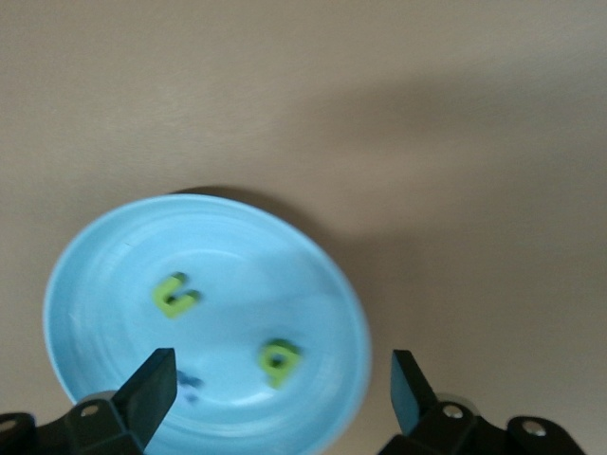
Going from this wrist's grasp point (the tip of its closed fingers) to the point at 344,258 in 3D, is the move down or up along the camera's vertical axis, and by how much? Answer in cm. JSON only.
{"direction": "up", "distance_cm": 4.6}

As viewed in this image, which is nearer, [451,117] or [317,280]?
[451,117]

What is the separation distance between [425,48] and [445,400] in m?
0.170

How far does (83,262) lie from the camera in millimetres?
222

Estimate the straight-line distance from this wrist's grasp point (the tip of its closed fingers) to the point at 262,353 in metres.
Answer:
0.081

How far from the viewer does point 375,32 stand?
0.192m

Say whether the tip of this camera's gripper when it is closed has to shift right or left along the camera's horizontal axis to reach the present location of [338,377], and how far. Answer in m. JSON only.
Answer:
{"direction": "right", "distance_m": 0.031}

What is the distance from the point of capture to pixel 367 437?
26.7 cm

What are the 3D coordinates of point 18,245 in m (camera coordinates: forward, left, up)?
(0.240, 0.190, -0.009)

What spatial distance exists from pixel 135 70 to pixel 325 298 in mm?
172

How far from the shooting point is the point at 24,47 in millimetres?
205

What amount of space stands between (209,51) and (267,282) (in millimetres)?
138

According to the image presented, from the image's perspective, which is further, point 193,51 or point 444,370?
point 444,370

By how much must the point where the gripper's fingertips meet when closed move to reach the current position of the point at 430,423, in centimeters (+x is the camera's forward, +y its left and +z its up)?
(-6.5, -4.4, 1.0)

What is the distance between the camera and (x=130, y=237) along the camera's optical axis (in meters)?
0.224

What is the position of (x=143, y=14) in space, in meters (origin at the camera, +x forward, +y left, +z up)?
(0.196, 0.088, 0.117)

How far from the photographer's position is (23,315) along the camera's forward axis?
0.255 metres

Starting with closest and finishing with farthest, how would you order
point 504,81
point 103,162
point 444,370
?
point 504,81, point 103,162, point 444,370

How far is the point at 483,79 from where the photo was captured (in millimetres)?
194

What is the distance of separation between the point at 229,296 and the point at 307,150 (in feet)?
0.342

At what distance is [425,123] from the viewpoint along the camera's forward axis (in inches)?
7.98

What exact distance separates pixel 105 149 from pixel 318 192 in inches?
5.10

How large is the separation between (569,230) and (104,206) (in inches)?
11.09

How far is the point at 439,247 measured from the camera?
22.2cm

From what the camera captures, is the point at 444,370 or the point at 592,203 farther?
the point at 444,370

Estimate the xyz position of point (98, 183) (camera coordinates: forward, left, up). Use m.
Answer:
(0.224, 0.128, 0.030)

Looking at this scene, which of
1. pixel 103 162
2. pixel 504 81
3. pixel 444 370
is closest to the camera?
pixel 504 81
